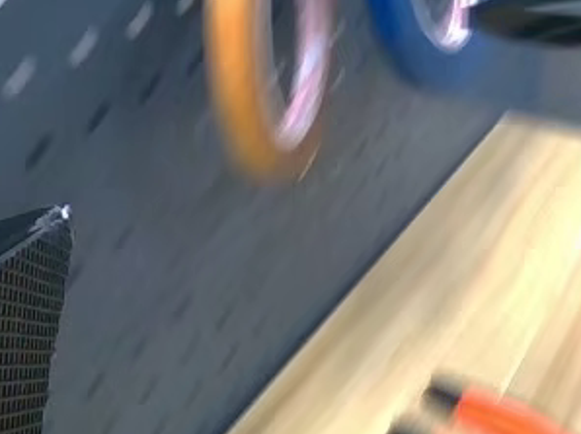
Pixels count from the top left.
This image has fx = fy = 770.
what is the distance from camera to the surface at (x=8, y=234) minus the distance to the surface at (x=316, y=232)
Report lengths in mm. Roughly -291 mm
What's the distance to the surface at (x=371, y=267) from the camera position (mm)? Roughly 451 mm
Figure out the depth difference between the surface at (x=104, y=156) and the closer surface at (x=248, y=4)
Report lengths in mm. Roughly 37 mm
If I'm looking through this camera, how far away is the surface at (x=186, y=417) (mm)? Roughly 331 mm
